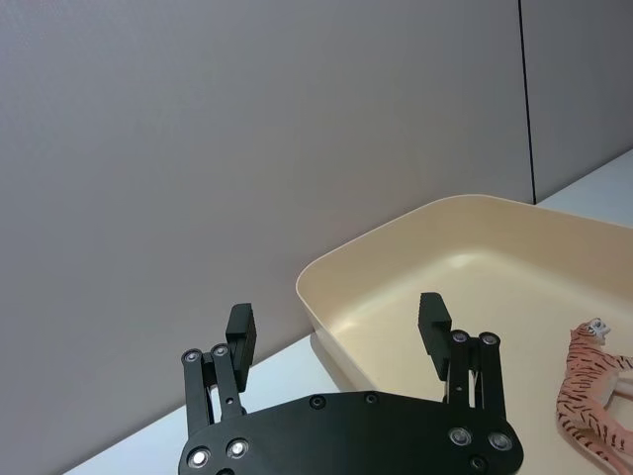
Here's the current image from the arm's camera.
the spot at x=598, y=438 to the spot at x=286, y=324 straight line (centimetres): 27.8
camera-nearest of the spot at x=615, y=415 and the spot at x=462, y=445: spot at x=462, y=445
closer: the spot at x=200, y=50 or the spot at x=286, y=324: spot at x=200, y=50
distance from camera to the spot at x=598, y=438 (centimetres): 25.1
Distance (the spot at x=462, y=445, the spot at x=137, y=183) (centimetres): 30.1
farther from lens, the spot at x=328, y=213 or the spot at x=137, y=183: spot at x=328, y=213
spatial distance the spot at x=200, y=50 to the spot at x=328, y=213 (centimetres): 19.2
